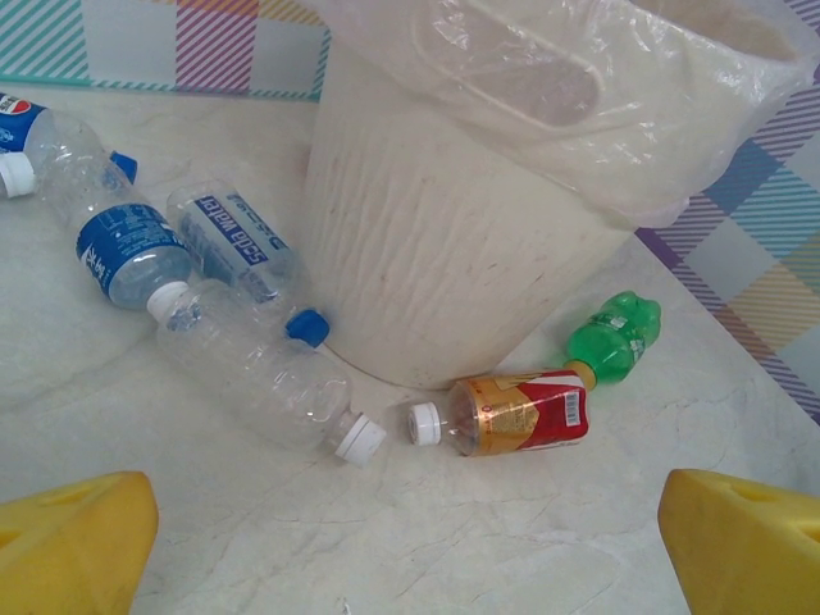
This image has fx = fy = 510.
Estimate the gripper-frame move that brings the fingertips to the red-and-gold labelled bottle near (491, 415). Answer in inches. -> right: 2.5 in, down: 6.0 in and forward: 8.7 in
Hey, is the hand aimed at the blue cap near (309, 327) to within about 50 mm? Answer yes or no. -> no
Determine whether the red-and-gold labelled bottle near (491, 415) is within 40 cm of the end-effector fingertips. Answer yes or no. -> yes
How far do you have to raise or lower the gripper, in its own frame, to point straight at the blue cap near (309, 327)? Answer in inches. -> down: 4.0 in
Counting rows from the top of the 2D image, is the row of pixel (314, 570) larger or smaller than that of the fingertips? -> larger
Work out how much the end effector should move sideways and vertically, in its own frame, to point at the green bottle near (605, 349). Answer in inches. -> right: 7.1 in and down: 6.2 in
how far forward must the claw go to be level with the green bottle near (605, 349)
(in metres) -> roughly 0.319 m
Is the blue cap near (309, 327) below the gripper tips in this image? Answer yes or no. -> no
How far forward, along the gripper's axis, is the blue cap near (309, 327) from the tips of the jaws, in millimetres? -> roughly 258 mm
